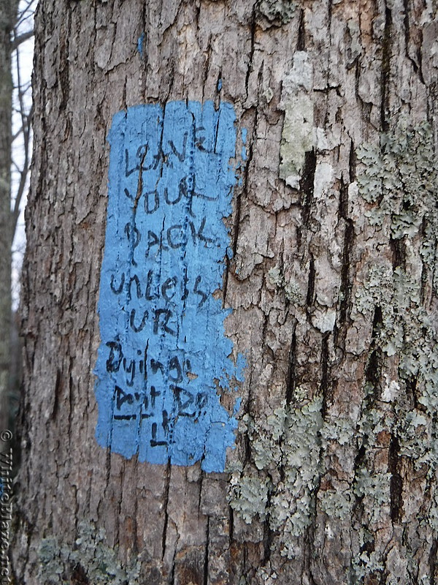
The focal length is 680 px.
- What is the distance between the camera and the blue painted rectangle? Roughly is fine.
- 12 in
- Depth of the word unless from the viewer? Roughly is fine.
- 12 in
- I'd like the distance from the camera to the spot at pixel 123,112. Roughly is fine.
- 12 in
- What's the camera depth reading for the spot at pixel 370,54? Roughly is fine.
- 11 in
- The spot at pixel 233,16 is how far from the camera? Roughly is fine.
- 11 in
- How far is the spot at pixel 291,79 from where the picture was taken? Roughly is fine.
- 11 in
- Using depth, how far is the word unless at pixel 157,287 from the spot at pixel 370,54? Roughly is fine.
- 5 in
